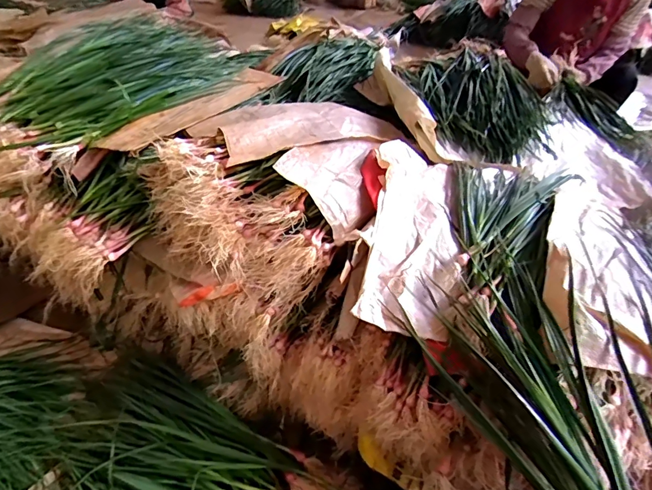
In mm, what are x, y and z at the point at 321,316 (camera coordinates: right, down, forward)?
(-8, 128, 744)

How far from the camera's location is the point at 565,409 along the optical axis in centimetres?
48.1

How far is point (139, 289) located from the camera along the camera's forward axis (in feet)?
2.67

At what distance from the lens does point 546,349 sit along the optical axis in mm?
536

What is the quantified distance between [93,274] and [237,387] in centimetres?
36.0

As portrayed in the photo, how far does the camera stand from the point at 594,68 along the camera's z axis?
1504 mm

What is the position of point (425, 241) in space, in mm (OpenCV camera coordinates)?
(169, -6, 698)

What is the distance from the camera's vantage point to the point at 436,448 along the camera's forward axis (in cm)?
56.5

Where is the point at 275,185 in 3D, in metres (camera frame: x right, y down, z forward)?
(-0.088, -0.104, 0.722)

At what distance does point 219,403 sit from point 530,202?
0.73m

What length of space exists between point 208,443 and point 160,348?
266 millimetres

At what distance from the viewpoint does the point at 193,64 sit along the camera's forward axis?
988 mm

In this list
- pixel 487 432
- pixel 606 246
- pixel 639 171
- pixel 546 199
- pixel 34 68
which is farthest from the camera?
pixel 639 171

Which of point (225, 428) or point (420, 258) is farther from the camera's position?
point (225, 428)

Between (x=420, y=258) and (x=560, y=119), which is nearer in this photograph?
(x=420, y=258)

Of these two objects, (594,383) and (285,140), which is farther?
(285,140)

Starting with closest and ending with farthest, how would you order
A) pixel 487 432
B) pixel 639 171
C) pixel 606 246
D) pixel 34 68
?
pixel 487 432
pixel 606 246
pixel 34 68
pixel 639 171

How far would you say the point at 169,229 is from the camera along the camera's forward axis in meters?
0.71

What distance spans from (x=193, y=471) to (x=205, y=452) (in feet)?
0.12

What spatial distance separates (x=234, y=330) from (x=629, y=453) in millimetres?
589

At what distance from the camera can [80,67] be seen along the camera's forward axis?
2.680 feet

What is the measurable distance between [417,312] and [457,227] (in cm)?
20.5

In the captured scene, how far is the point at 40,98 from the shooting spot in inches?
30.93
